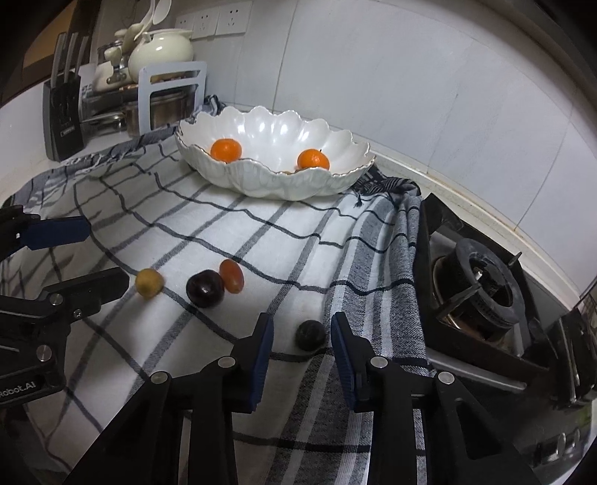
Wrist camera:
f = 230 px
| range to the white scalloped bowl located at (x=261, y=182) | 215 mm |
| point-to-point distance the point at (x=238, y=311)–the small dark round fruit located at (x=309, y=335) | 57 mm |
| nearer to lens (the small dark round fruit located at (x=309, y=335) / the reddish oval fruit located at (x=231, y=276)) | the small dark round fruit |
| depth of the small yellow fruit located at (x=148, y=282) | 146 mm |
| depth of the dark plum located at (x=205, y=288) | 150 mm |
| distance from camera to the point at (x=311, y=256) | 215 mm |
